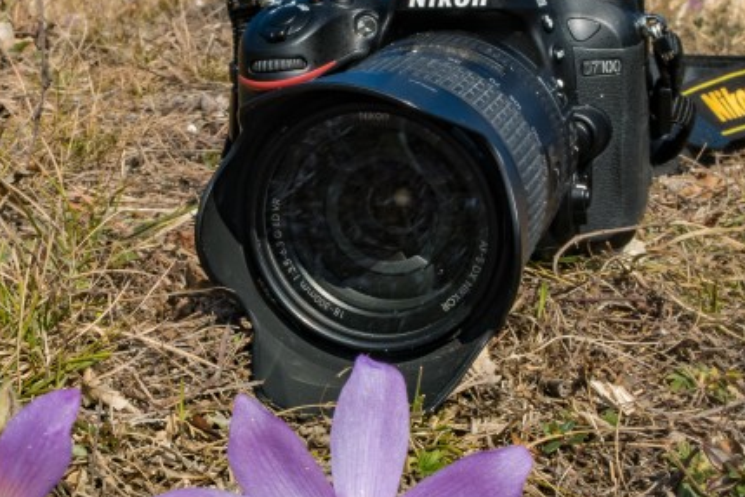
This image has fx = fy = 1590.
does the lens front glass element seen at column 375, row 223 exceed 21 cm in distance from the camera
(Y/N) Y
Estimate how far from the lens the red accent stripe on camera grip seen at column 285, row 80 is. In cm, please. Depth: 48.4 cm.
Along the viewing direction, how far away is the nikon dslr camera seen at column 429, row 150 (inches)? It's about 16.9 in away.
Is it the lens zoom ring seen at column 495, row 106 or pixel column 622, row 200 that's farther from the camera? Pixel column 622, row 200 is more distant.
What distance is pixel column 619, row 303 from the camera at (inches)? Approximately 19.3 in.
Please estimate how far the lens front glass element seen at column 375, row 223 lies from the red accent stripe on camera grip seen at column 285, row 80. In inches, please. Around 2.5 in.
